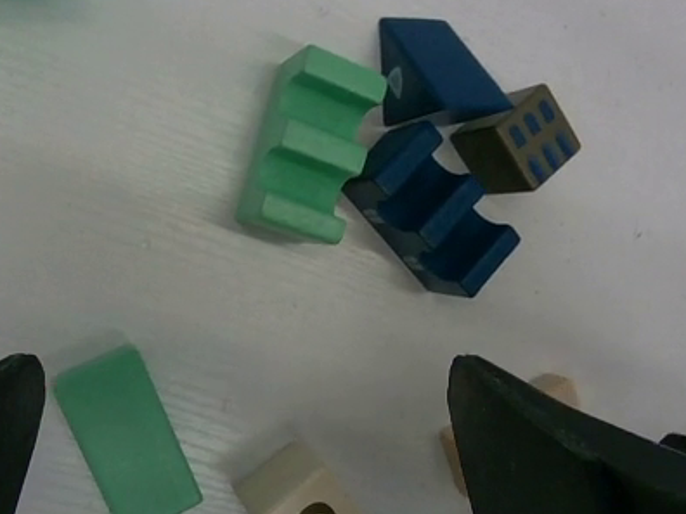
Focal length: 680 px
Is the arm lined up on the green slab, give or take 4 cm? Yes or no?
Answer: No
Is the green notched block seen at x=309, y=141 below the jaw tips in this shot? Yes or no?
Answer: No
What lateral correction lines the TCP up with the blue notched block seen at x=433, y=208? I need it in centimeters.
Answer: Right: 6.5 cm
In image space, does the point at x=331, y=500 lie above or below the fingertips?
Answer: Below
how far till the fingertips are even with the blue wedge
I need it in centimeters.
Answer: 13.8 cm
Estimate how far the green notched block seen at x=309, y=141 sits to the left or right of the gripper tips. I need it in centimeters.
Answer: Right: 2.0 cm
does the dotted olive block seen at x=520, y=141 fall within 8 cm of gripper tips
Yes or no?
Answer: No
